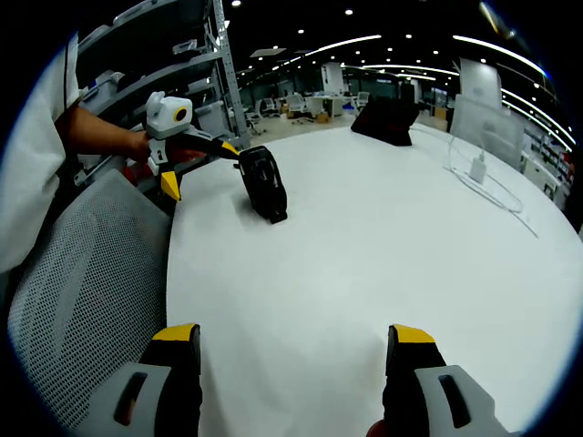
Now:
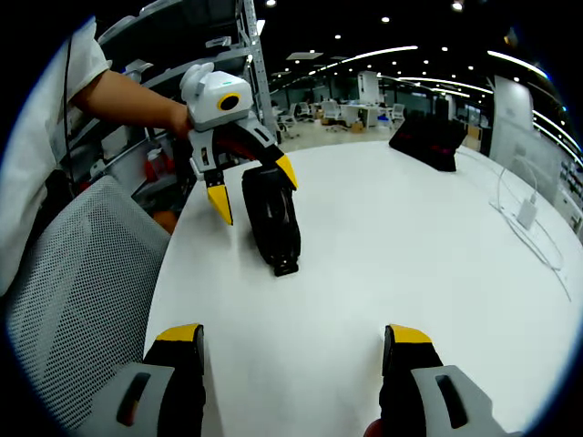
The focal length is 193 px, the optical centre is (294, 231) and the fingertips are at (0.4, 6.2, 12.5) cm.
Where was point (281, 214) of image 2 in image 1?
[271, 179]
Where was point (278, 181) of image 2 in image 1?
[266, 156]
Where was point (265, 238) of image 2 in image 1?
[259, 198]
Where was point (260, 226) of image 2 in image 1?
[258, 189]
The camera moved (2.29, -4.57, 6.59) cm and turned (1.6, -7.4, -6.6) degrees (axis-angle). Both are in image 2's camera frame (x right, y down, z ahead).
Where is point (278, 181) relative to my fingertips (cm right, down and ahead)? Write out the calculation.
In image 1: (266, 156)
Lens distortion: small
Without the rotation = (266, 156) rotated by (-1.6, 7.4, 6.6) degrees = (300, 161)
Disparity in x = 300 − 278 = 22 px
Pixels from centre = 300 − 294 = 6 px
Depth = (focal length × move right − pixels from centre × move ahead) / disparity = (193 × 2.29 − 6 × 6.59) / 22 = (441.97 − 39.54) / 22 = 402.43 / 22 = 18.3 cm
Right of the camera = (x − centre x) × depth / focal length = (278 − 294) × 18.3 / 193 = -1.5 cm
Down from the camera = (y − centre y) × depth / focal length = (181 − 231) × 18.3 / 193 = -4.7 cm
From the fingertips = (right, down, depth) − fingertips = (-1.5, -4.7, 18.3) − (0.4, 6.2, 12.5) = (-1.9, -10.9, 5.8) cm
Between the fingers? no
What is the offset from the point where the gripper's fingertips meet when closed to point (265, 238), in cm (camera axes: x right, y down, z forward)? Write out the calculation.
In image 1: (259, 198)
Lens distortion: small
Without the rotation = (259, 198) rotated by (-1.6, 7.4, 6.6) degrees = (288, 202)
Disparity in y = 202 − 238 = -36 px
Pixels from centre = 202 − 231 = -29 px
Depth = (focal length × move down − pixels from centre × move ahead) / disparity = (193 × (-4.57) − (-29) × 6.59) / (-36) = (-882.01 − (-191.11)) / (-36) = -690.9 / (-36) = 19.2 cm
Right of the camera = (x − centre x) × depth / focal length = (265 − 294) × 19.2 / 193 = -2.9 cm
Down from the camera = (y − centre y) × depth / focal length = (238 − 231) × 19.2 / 193 = 0.7 cm
From the fingertips = (right, down, depth) − fingertips = (-2.9, 0.7, 19.2) − (0.4, 6.2, 12.5) = (-3.3, -5.5, 6.7) cm
Between the fingers? no
